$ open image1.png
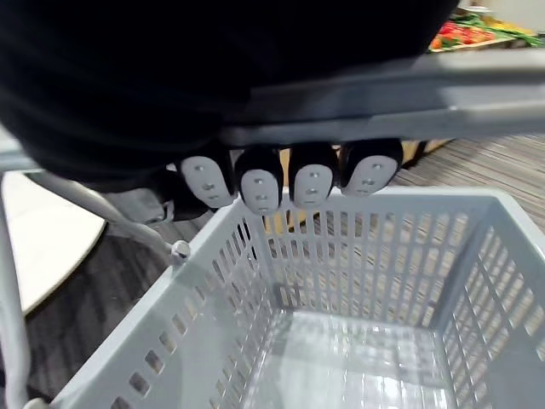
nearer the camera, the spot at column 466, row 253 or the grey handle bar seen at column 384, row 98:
The grey handle bar seen at column 384, row 98
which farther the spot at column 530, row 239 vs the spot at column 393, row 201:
The spot at column 393, row 201
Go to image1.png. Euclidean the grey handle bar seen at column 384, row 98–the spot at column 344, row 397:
0.32 m
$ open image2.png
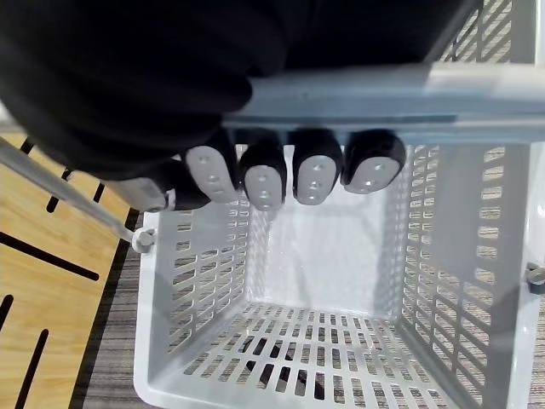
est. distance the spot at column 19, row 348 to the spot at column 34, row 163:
0.65 m
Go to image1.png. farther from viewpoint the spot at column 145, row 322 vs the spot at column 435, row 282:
The spot at column 435, row 282
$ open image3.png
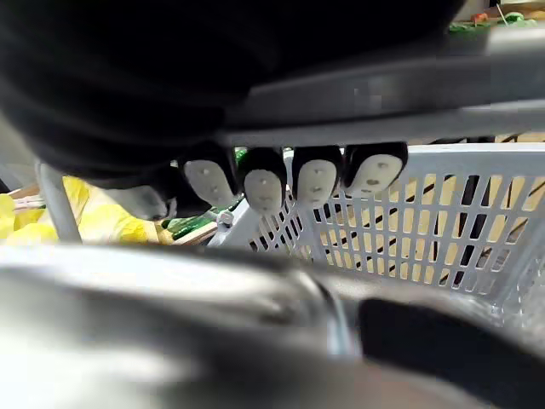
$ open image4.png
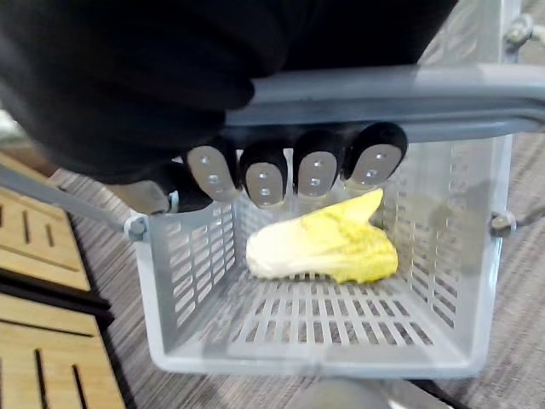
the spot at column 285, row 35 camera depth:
0.06 m
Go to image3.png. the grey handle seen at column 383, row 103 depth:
0.06 m
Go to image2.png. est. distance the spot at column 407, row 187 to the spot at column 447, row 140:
0.26 m
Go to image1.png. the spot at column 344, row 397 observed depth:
0.28 m
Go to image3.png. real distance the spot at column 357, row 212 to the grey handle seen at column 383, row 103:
0.23 m
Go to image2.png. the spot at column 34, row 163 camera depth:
0.10 m
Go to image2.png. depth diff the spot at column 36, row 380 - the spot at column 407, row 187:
0.24 m
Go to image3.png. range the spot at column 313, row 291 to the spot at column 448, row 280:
0.23 m
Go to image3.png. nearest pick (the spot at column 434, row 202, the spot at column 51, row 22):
The spot at column 51, row 22
